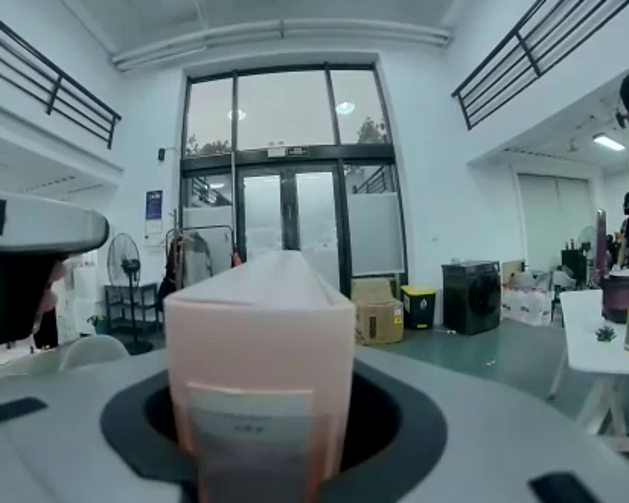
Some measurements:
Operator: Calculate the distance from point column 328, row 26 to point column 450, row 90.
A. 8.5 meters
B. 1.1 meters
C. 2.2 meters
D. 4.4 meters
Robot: C.
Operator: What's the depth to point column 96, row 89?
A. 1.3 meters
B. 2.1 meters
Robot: B.
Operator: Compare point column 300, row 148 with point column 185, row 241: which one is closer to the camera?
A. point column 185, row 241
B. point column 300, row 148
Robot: A.
